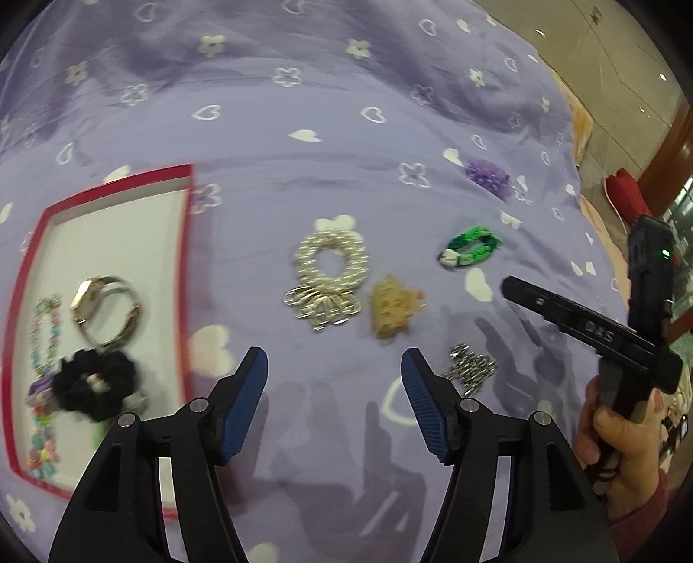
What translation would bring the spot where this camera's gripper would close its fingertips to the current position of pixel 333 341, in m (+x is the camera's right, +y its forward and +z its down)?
(-0.001, 0.054, 0.005)

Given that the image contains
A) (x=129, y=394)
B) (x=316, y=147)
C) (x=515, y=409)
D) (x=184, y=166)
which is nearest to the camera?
(x=129, y=394)

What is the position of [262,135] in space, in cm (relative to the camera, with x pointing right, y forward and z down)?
(-8.6, 27.8, -17.9)

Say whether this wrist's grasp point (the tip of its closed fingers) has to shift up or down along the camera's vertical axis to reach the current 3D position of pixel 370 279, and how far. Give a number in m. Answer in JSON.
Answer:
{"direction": "up", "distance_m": 0.039}

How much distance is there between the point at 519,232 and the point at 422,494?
32.2 cm

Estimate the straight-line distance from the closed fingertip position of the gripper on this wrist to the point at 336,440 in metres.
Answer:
0.064

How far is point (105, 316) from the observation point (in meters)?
0.155

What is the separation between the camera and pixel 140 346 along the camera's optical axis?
0.153 m

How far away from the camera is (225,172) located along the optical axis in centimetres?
25.0

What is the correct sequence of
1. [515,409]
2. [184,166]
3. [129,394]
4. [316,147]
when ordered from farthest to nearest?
[316,147], [184,166], [515,409], [129,394]

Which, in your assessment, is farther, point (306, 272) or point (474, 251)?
point (474, 251)

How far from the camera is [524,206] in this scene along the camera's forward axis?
34.9 cm

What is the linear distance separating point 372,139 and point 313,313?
10.32 inches

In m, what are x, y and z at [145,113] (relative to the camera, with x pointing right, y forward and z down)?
(-0.269, 0.249, -0.244)

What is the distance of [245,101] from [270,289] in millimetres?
287

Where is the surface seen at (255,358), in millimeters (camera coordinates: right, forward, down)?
(-32, 103, 30)

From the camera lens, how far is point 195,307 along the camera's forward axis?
178 mm

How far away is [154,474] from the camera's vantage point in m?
0.053

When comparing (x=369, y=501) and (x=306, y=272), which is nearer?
(x=369, y=501)

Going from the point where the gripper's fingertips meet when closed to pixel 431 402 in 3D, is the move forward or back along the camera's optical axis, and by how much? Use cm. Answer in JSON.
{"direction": "back", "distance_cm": 5.1}

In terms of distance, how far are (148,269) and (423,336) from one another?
232 millimetres

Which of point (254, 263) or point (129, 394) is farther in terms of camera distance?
point (254, 263)

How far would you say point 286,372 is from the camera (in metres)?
0.167

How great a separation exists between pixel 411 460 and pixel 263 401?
0.103 metres

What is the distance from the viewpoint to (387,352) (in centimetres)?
18.7

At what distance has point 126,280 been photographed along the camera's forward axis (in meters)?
0.175

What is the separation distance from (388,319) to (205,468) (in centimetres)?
15.1
